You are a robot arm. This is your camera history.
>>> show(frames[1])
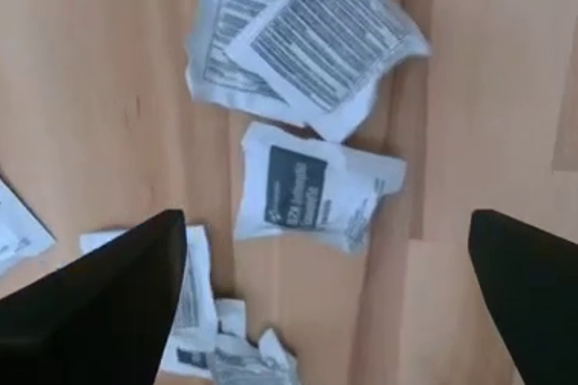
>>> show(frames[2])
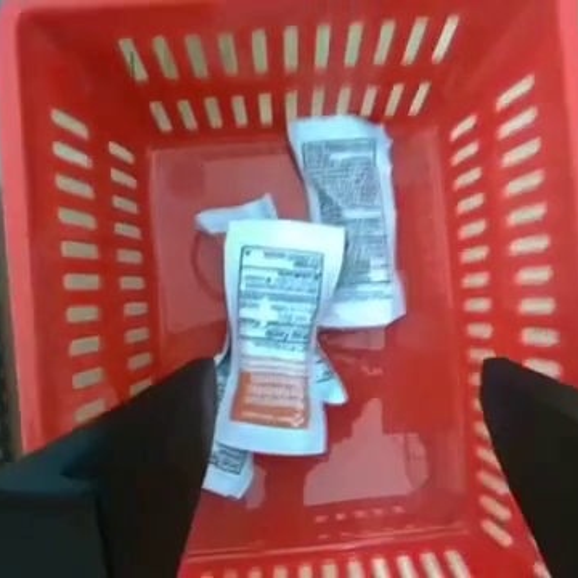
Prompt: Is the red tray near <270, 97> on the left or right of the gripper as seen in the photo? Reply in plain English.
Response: From what I can see, left.

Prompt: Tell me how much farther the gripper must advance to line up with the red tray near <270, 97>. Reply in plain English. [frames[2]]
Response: Looks like 47 millimeters.

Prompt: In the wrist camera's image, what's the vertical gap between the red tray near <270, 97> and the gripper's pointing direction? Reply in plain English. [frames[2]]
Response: Just 57 millimeters up.

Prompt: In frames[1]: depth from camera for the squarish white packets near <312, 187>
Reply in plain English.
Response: About 178 millimeters.

